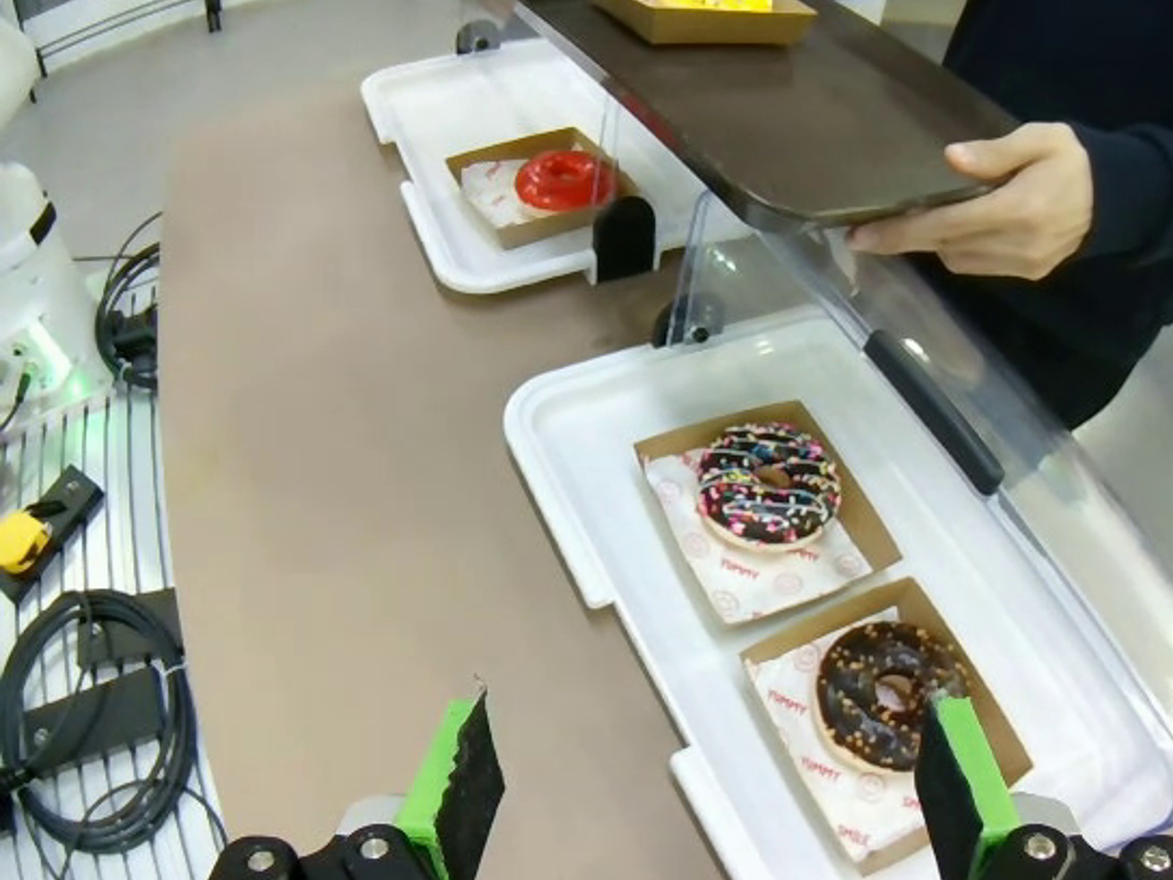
<question>For grasp planning: is the width of the sprinkled chocolate donut at (x=768, y=477) less than 17 centimetres?</question>
<answer>yes</answer>
<question>Considering only the vertical axis of the image, is the sprinkled chocolate donut at (x=768, y=477) down or up from the tray at (x=826, y=132)?</question>
<answer>down</answer>
<question>Tell me whether the sprinkled chocolate donut at (x=768, y=477) needs to go down or up in the image to reach the box at (x=663, y=24).</question>
<answer>up</answer>
